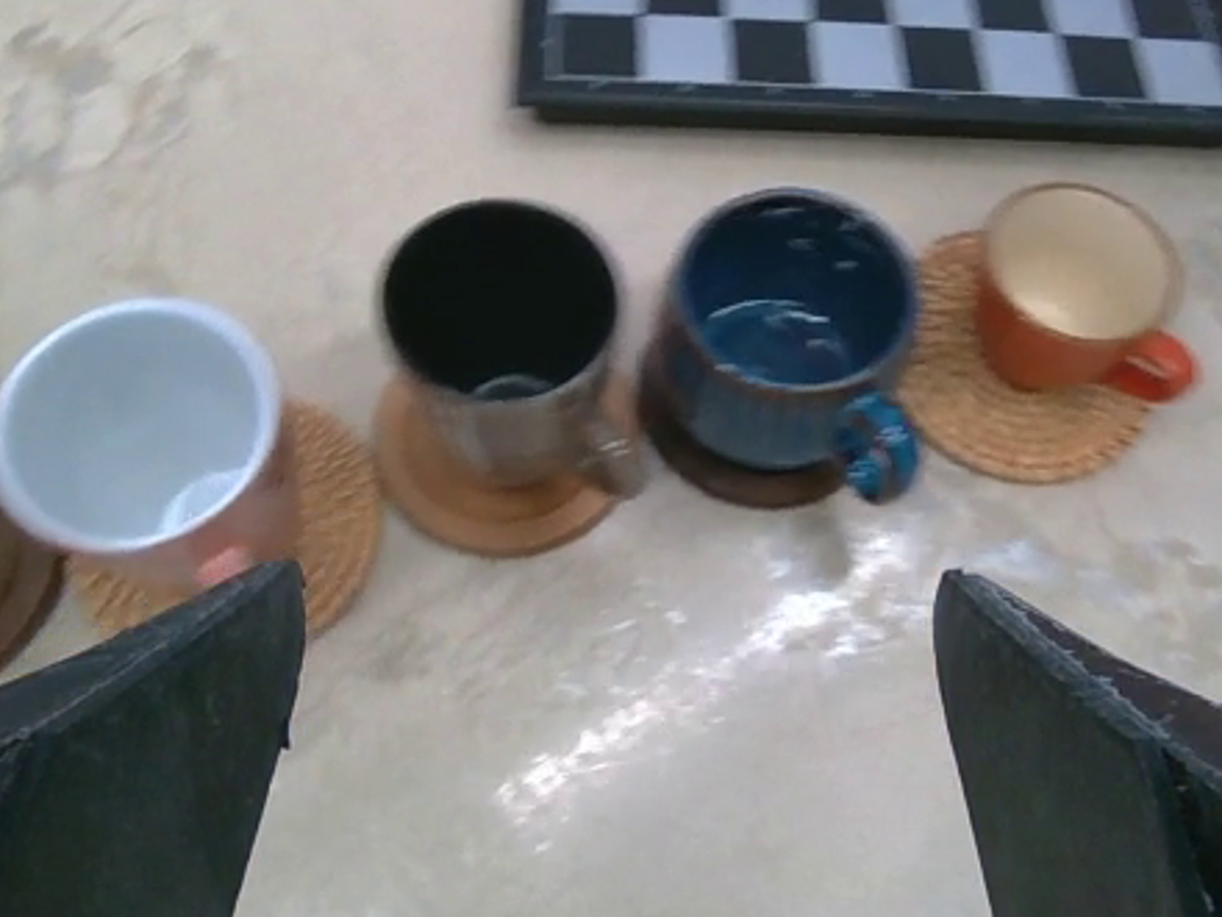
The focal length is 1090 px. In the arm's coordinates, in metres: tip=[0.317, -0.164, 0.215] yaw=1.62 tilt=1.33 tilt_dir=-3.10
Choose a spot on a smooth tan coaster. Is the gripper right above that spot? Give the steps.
Smooth tan coaster: at (481, 518)
Going straight down, the gripper lands at: (603, 812)
Gap right in the image: about -0.043 m
Gap up in the image: about 0.091 m
Image right, in the arm's axes = (cos(yaw), sin(yaw)) = (cos(1.62), sin(1.62)) = (-0.049, 0.999)
Image up, in the arm's axes = (-sin(yaw), cos(yaw)) = (-0.999, -0.049)
Move = gap right * image right + gap up * image up = -0.043 * (-0.049, 0.999) + 0.091 * (-0.999, -0.049) = (-0.089, -0.047) m
Target = tip + move = (0.317, -0.164) + (-0.089, -0.047) = (0.228, -0.211) m
Length of the move = sqrt((-0.089)^2 + (-0.047)^2) = 0.101 m
Lined up (within 0.02 m)? 0.101 >= 0.02, so no
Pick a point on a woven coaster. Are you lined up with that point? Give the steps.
Woven coaster: at (987, 426)
Going straight down, the gripper lands at: (603, 812)
Gap right in the image: about 0.135 m
Gap up in the image: about 0.133 m
Image right, in the arm's axes = (cos(yaw), sin(yaw)) = (cos(1.62), sin(1.62)) = (-0.049, 0.999)
Image up, in the arm's axes = (-sin(yaw), cos(yaw)) = (-0.999, -0.049)
Move = gap right * image right + gap up * image up = 0.135 * (-0.049, 0.999) + 0.133 * (-0.999, -0.049) = (-0.139, 0.128) m
Target = tip + move = (0.317, -0.164) + (-0.139, 0.128) = (0.178, -0.036) m
Length of the move = sqrt((-0.139)^2 + 0.128^2) = 0.189 m
Lined up (within 0.02 m)? 0.189 >= 0.02, so no
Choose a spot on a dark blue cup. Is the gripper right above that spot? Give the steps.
Dark blue cup: at (790, 295)
Going straight down, the gripper lands at: (603, 812)
Gap right in the image: about 0.060 m
Gap up in the image: about 0.171 m
Image right, in the arm's axes = (cos(yaw), sin(yaw)) = (cos(1.62), sin(1.62)) = (-0.049, 0.999)
Image up, in the arm's axes = (-sin(yaw), cos(yaw)) = (-0.999, -0.049)
Move = gap right * image right + gap up * image up = 0.060 * (-0.049, 0.999) + 0.171 * (-0.999, -0.049) = (-0.174, 0.052) m
Target = tip + move = (0.317, -0.164) + (-0.174, 0.052) = (0.143, -0.112) m
Length of the move = sqrt((-0.174)^2 + 0.052^2) = 0.182 m
Lined up (within 0.02 m)? 0.182 >= 0.02, so no
